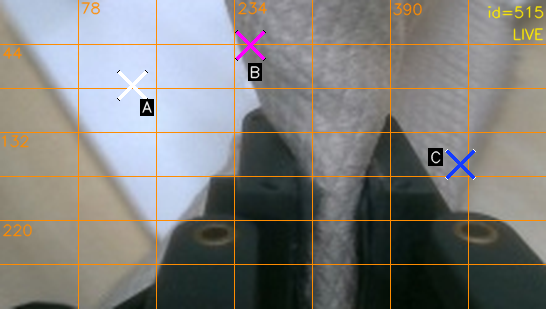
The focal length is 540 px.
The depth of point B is 8.6 centimetres.
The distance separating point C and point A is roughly 8.6 centimetres.
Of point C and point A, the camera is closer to point C.
